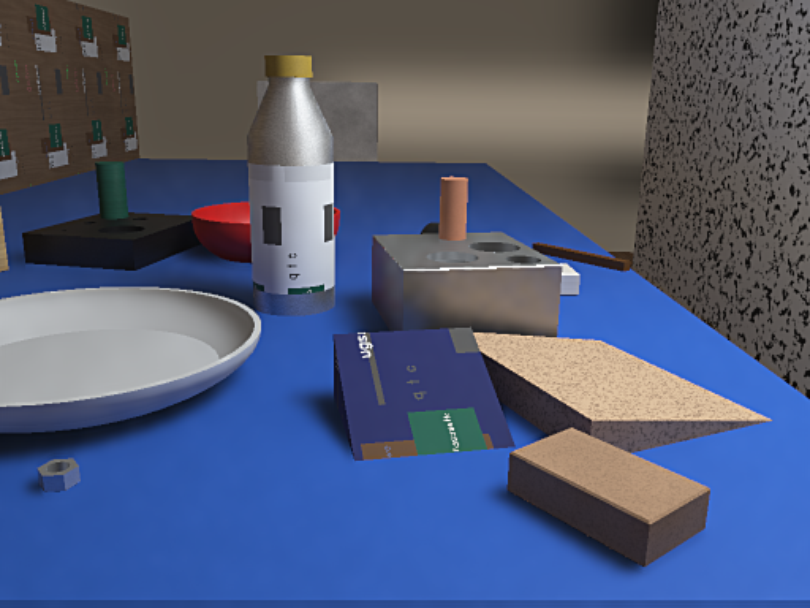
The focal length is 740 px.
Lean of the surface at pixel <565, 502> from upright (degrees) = 0 degrees
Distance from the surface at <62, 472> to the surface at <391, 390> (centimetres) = 13.6 centimetres
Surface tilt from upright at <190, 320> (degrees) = 54 degrees
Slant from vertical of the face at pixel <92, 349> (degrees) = 90 degrees
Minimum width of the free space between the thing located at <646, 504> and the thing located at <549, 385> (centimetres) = 0.7 centimetres
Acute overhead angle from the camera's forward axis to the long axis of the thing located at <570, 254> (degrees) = 41 degrees
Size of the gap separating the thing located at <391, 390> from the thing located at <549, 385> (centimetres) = 0.5 centimetres
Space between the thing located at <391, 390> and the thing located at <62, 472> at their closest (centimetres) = 10.5 centimetres
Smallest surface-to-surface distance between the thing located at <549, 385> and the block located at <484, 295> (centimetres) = 0.6 centimetres
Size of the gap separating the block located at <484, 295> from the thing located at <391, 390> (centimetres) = 5.8 centimetres
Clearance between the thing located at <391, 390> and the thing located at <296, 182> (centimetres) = 13.9 centimetres
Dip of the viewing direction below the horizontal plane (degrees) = 16 degrees
